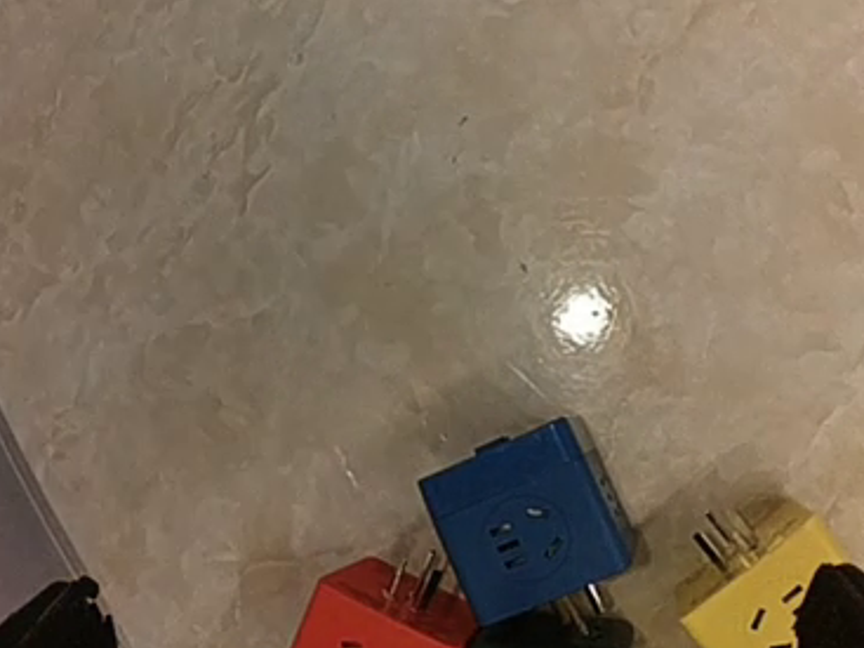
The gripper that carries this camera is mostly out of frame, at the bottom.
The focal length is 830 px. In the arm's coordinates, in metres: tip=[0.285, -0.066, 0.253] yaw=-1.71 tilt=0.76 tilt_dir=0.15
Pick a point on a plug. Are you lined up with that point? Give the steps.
Plug: at (763, 552)
Going straight down, the gripper lands at: (592, 504)
Gap right in the picture ≈ 0.058 m
Gap up in the picture ≈ -0.020 m
Picture right, in the arm's axes = (cos(yaw), sin(yaw)) = (cos(-1.71), sin(-1.71)) = (-0.139, -0.990)
Picture up, in the arm's axes = (-sin(yaw), cos(yaw)) = (0.990, -0.139)
Move = gap right * picture right + gap up * picture up = 0.058 * (-0.139, -0.990) + (-0.020) * (0.990, -0.139) = (-0.028, -0.055) m
New position = tip + move = (0.285, -0.066) + (-0.028, -0.055) = (0.257, -0.121) m
Distance to move = sqrt((-0.028)^2 + (-0.055)^2) = 0.062 m
Lined up (within 0.02 m)? 0.062 >= 0.02, so no
